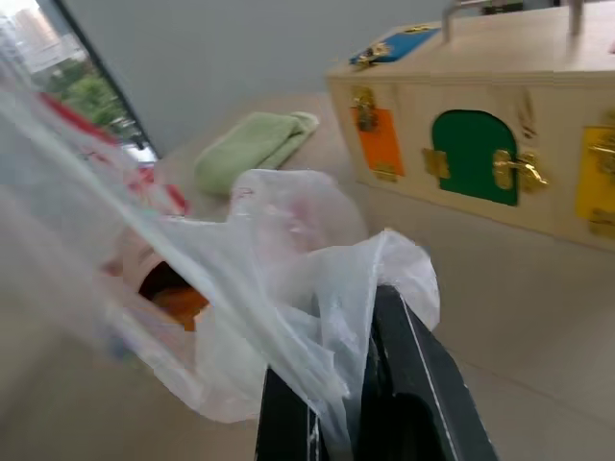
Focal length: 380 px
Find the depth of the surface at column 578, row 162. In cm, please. 22.8 centimeters.
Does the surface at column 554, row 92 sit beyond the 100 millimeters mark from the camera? Yes.
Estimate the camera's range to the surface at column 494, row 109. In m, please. 0.240 meters.
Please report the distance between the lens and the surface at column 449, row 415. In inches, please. 2.2 inches.
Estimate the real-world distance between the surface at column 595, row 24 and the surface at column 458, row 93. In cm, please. 8.4 centimeters.
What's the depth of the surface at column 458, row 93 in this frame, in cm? 25.1 centimeters.
